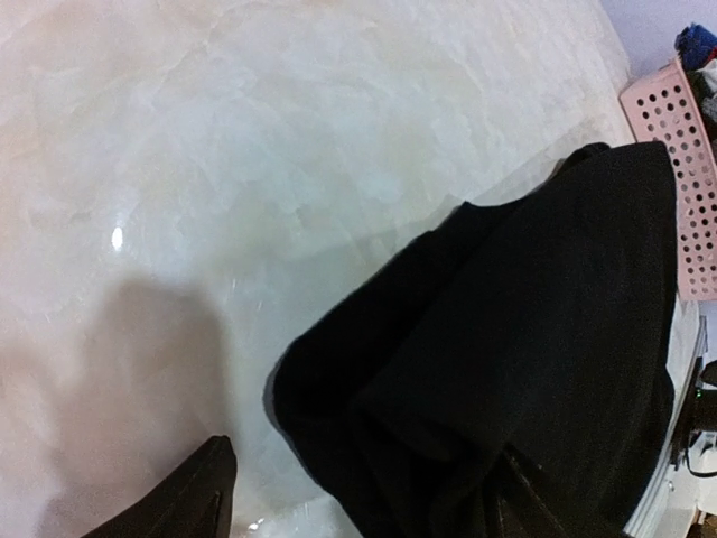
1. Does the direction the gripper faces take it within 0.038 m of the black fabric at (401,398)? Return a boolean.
True
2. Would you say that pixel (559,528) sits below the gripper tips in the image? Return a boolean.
True
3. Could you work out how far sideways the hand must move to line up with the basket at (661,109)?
32 cm to the right
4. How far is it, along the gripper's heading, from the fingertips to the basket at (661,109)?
About 26 cm
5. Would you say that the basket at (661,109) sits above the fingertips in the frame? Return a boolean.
True
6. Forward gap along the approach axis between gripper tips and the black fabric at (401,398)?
About 1 cm
